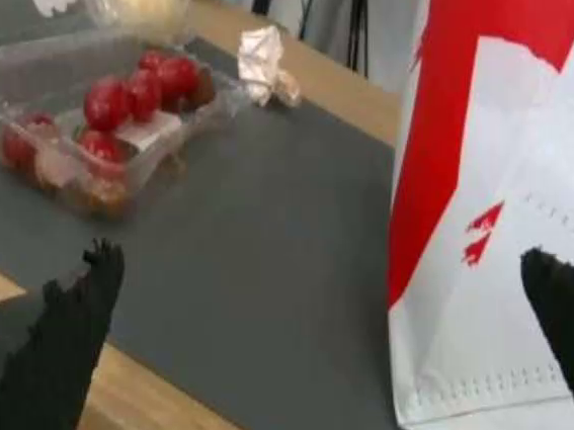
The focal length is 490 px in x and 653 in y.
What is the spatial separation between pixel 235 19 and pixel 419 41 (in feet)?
1.62

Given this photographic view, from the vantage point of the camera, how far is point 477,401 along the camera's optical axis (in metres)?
0.21

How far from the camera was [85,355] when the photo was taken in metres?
0.10

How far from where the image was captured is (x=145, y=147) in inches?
11.23

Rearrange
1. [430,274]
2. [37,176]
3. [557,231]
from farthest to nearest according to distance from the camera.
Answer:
[37,176] → [430,274] → [557,231]

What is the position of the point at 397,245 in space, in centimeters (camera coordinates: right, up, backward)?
(5.8, -1.2, -26.0)

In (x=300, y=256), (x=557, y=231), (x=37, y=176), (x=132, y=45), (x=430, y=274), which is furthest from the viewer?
(x=132, y=45)

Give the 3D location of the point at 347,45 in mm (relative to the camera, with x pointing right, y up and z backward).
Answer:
(321, 673, -2664)

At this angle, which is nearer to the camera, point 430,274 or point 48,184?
point 430,274

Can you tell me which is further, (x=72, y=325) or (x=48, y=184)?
(x=48, y=184)

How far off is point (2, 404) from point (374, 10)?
2.88 metres

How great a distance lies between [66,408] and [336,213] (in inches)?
11.93

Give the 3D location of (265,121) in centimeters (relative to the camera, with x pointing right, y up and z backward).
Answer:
(-2.0, 6.4, -45.8)

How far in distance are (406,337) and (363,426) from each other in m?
0.04

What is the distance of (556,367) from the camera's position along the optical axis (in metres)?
0.20

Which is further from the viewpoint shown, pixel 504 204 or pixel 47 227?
pixel 47 227

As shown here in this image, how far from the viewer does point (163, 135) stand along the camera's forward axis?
1.058 feet

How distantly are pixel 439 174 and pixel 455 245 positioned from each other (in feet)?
0.10

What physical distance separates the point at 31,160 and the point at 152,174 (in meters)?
0.08

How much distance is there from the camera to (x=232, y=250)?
0.953 feet

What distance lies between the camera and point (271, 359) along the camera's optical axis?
0.23 meters

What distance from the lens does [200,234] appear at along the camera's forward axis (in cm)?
29.0

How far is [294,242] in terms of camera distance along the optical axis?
0.33 m
